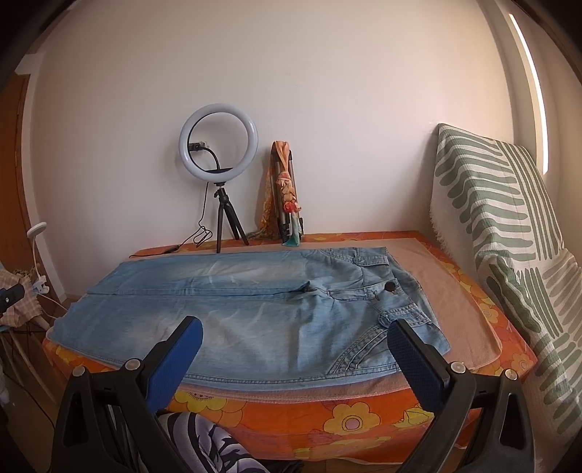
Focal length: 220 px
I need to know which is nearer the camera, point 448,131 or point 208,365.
Point 208,365
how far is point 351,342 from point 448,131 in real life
Approx. 29.9 inches
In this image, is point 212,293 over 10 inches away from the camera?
Yes
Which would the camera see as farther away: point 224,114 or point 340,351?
Point 224,114
